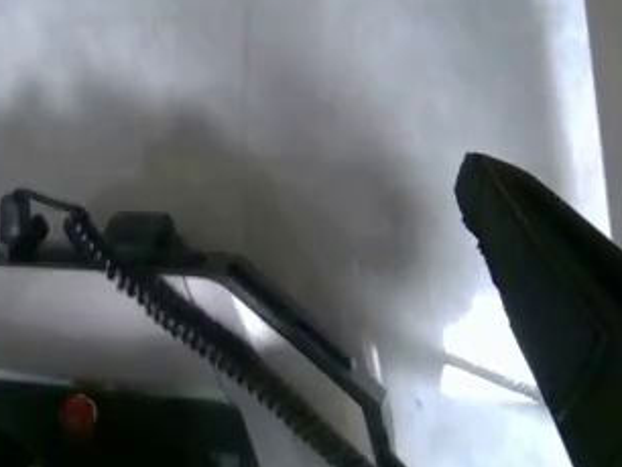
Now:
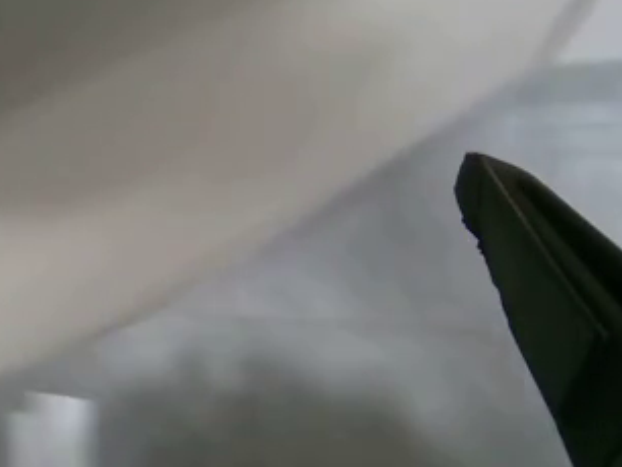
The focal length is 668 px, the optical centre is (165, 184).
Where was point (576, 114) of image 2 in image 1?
out of view
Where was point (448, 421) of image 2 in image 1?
[430, 239]
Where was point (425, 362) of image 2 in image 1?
[412, 186]
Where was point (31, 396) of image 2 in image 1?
hidden
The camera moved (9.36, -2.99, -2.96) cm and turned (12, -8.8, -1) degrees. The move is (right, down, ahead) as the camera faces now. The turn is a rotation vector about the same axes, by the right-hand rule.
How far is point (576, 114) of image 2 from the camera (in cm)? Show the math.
In image 1: out of view, so can't triangulate
Depth ≈ 59.5 cm
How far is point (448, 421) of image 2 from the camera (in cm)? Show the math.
In image 1: (430, 239)
Lens distortion: small
With the camera's turn undone = (430, 239) rotated by (-12, 8.8, 1) degrees = (570, 402)
Disparity in x = 570 - 448 = 122 px
Pixels from centre = 570 - 165 = 405 px
Depth = (focal length * move right - pixels from centre * move ahead) / disparity = (668 * 9.36 - 405 * (-2.96)) / 122 = (6252.48 - (-1198.8)) / 122 = 7451.28 / 122 = 61.1 cm
